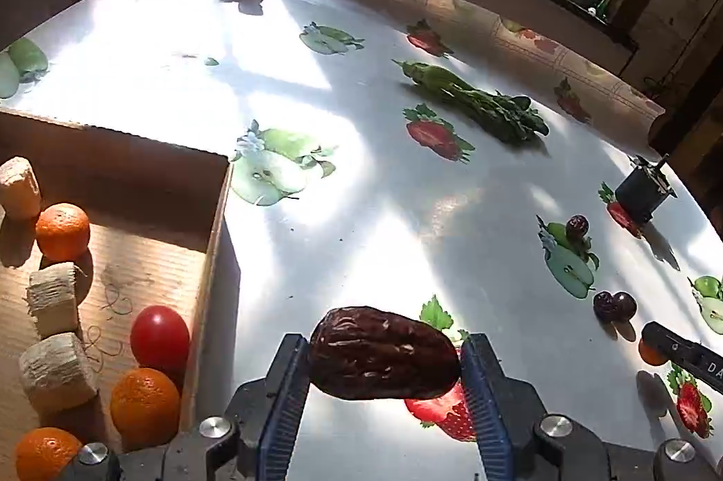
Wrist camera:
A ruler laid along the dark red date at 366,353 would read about 4 cm.
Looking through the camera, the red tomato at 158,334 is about 16 cm away.
